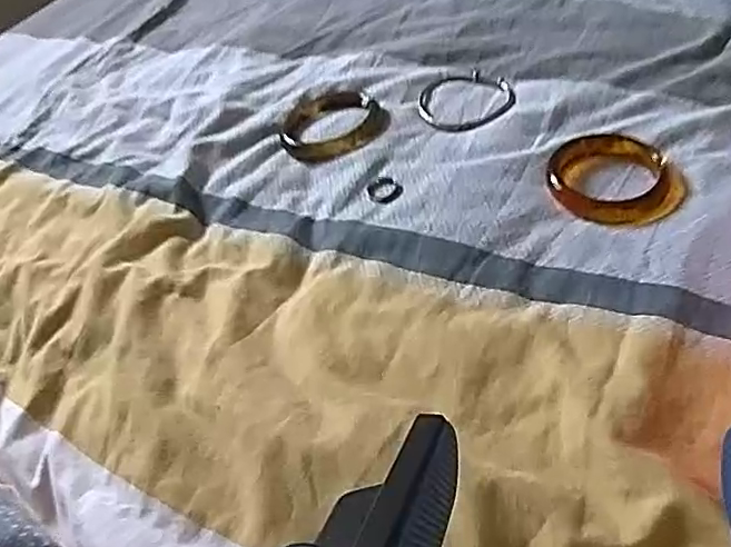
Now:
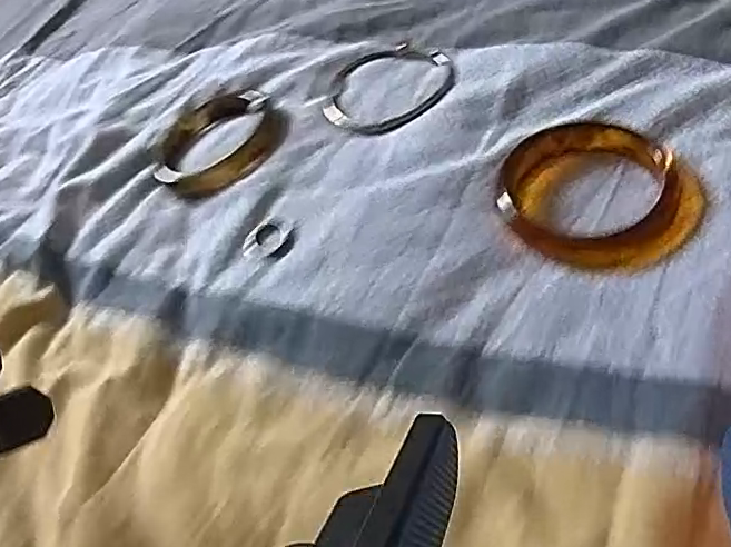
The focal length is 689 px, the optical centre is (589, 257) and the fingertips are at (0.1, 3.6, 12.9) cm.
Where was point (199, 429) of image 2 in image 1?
[328, 303]
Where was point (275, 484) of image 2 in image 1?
[389, 333]
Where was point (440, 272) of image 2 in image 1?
[507, 217]
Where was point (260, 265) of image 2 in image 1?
[374, 205]
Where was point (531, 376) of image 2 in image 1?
[566, 279]
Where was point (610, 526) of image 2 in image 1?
[615, 360]
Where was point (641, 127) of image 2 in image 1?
[646, 140]
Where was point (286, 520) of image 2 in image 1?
[396, 357]
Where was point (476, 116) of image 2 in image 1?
[531, 125]
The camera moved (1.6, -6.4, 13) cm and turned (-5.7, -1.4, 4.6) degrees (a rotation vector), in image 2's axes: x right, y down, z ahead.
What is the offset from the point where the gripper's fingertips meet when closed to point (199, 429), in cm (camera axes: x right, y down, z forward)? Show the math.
Match in image 1: (328, 303)
Lens distortion: too large to triangulate
Depth ≈ 22.1 cm
Right of the camera ≈ -14.5 cm
Down from the camera ≈ 6.4 cm
From the fingertips = (right, down, depth) − fingertips = (-14.5, 6.4, 22.1) − (0.1, 3.6, 12.9) = (-14.6, 2.8, 9.2) cm
Would the fingertips close on that exact spot? no
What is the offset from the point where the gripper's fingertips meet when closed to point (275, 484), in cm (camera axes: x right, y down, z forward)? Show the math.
Match in image 1: (389, 333)
Lens distortion: too large to triangulate
Depth ≈ 20.6 cm
Right of the camera ≈ -10.6 cm
Down from the camera ≈ 7.6 cm
From the fingertips = (right, down, depth) − fingertips = (-10.6, 7.6, 20.6) − (0.1, 3.6, 12.9) = (-10.7, 4.0, 7.7) cm
Would the fingertips close on that exact spot? no
